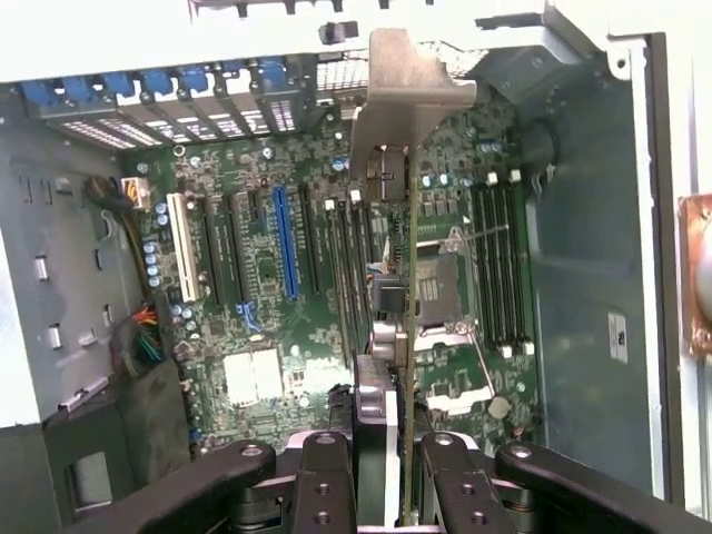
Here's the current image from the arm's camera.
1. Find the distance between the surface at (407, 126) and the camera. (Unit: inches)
The camera is 4.4 inches from the surface at (407, 126).
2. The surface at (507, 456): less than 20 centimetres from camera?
Yes.
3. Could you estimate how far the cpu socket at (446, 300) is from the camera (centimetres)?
Depth: 37.8 centimetres.
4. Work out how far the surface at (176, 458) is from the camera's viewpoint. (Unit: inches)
About 12.6 inches from the camera.
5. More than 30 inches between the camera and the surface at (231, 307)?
No.
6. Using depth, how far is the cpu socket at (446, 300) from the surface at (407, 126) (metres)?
Estimated: 0.280 metres.
